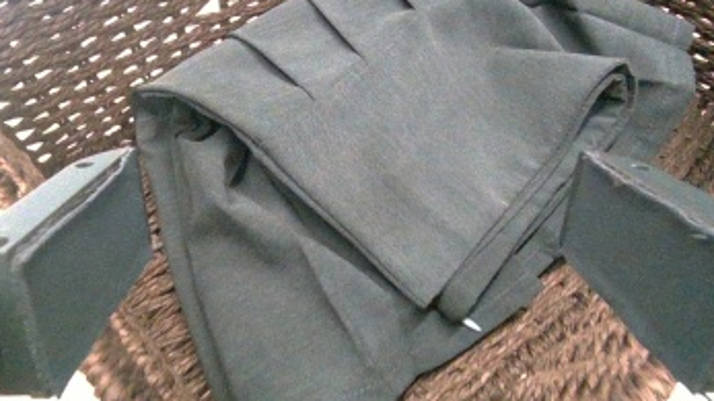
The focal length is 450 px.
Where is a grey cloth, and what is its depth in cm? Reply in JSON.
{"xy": [361, 138], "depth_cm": 23.7}
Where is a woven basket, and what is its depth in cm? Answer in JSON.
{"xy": [19, 64], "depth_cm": 20.9}
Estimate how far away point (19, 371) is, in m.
0.06
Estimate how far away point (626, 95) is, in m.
0.25
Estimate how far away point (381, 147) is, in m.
0.23
